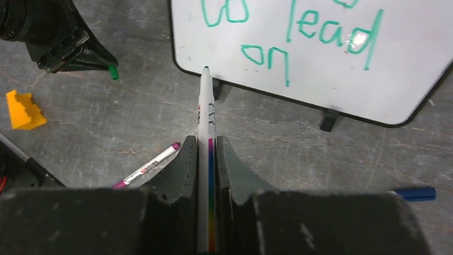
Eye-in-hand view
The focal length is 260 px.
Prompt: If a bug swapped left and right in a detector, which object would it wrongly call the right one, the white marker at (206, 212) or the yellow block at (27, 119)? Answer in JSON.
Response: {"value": "the yellow block"}

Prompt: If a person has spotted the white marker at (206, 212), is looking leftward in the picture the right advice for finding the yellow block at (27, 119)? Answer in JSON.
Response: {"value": "yes"}

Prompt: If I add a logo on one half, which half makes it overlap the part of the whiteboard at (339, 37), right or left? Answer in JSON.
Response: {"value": "right"}

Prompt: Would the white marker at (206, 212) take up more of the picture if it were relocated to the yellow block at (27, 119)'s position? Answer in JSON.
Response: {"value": "no"}

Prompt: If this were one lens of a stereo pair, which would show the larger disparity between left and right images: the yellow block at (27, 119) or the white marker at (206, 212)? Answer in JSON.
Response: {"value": "the white marker"}

